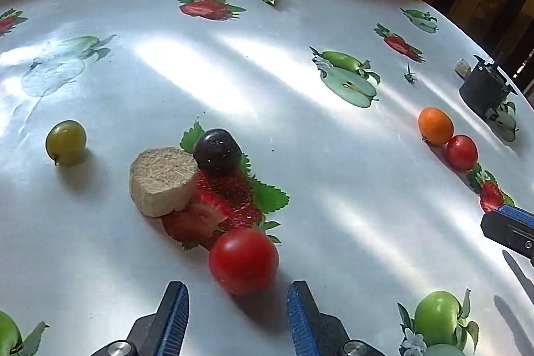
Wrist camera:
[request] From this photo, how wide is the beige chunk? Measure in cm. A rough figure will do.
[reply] 3 centimeters
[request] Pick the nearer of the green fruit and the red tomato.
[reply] The red tomato
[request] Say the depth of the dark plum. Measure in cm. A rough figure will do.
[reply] 17 centimeters
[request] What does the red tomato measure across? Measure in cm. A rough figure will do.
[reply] 3 centimeters
